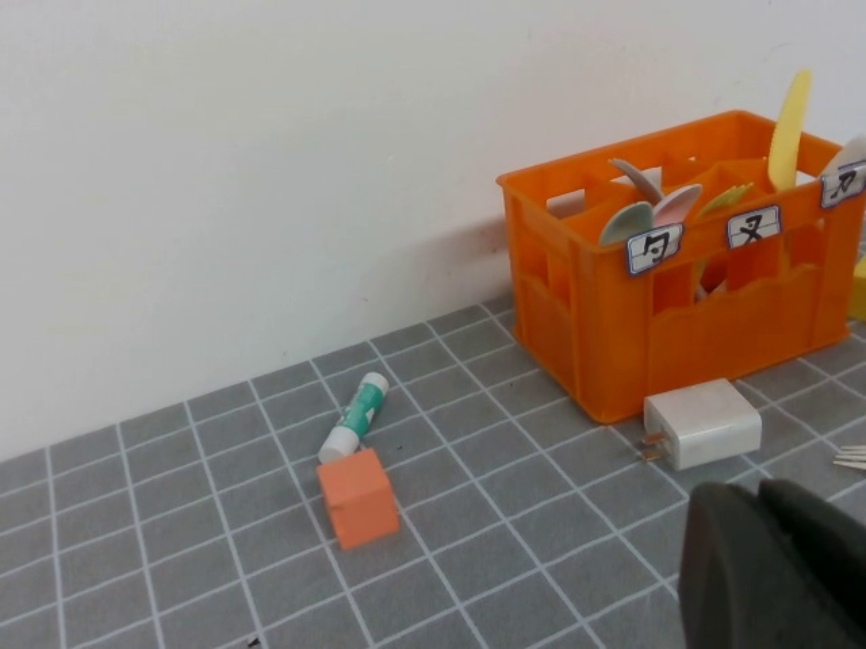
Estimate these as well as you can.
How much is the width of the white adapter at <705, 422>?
0.065 m.
